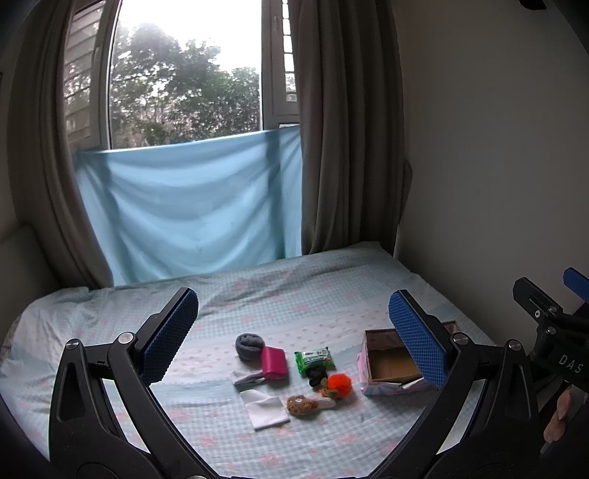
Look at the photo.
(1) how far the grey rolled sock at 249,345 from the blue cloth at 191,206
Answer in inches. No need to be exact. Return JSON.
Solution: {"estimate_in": 28}
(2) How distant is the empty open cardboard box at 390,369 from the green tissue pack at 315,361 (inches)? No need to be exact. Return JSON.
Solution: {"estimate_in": 9}
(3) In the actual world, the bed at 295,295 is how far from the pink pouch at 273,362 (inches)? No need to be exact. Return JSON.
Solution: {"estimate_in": 14}
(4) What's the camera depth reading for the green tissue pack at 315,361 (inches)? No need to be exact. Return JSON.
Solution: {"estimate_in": 23}
